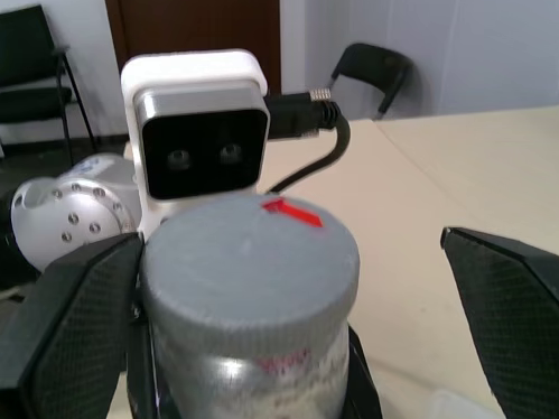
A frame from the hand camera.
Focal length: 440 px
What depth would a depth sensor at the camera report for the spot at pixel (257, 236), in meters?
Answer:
0.10m
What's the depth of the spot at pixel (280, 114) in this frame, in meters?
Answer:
0.16m
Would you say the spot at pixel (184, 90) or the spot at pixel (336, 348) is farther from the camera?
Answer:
The spot at pixel (184, 90)
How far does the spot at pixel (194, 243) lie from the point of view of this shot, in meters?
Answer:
0.10m
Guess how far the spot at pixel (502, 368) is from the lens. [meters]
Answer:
0.08m
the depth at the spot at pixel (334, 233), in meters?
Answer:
0.10m
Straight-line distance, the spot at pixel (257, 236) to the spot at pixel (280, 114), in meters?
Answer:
0.08m
